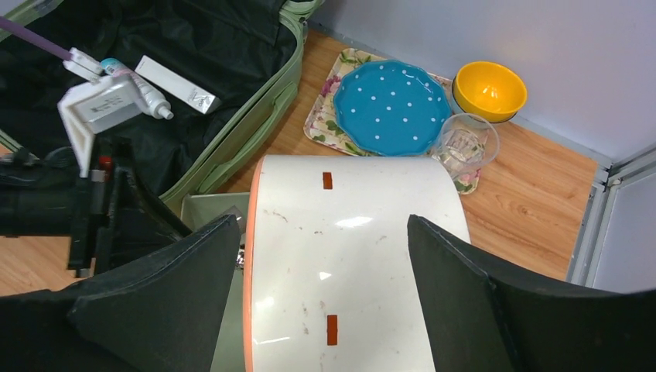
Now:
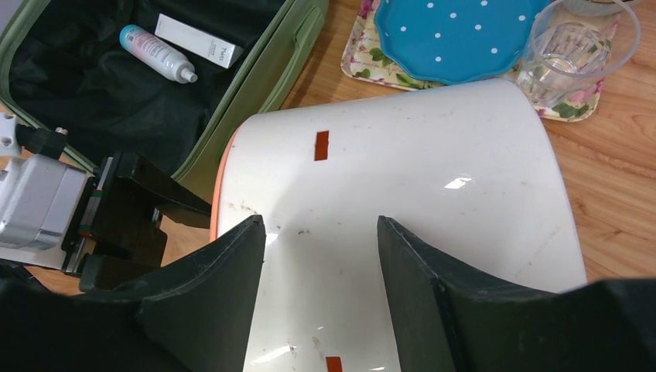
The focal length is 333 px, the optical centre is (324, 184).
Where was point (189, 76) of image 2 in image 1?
[166, 113]
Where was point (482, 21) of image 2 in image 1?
[408, 116]
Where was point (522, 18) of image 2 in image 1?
[433, 119]
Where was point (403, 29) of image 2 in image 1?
[353, 110]
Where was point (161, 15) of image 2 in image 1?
[145, 57]
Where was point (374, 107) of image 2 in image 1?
[357, 161]
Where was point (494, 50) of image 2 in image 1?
[415, 138]
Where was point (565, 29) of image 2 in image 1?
[459, 133]
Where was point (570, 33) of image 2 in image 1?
[462, 136]
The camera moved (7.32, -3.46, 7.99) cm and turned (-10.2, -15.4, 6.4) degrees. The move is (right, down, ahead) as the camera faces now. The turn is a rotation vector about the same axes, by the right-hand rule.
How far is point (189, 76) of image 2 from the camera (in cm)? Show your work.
In image 1: (166, 113)
Lens distortion: small
Corrected for the turn = (166, 113) rotated by (10.2, 15.4, -6.4) degrees = (251, 70)
Shift in x = 251 - 189 = 62 px
Pixels from centre = 251 - 324 = -73 px
Depth = (focal length * move right - pixels from centre * move ahead) / shift = (333 * 7.32 - (-73) * 7.99) / 62 = (2437.56 - (-583.27)) / 62 = 3020.83 / 62 = 48.7 cm
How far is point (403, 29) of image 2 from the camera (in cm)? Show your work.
In image 1: (353, 110)
Lens distortion: small
Corrected for the turn = (353, 110) rotated by (10.2, 15.4, -6.4) degrees = (439, 29)
Shift in x = 439 - 403 = 36 px
Pixels from centre = 439 - 324 = 115 px
Depth = (focal length * move right - pixels from centre * move ahead) / shift = (333 * 7.32 - 115 * 7.99) / 36 = (2437.56 - 918.85) / 36 = 1518.71 / 36 = 42.2 cm
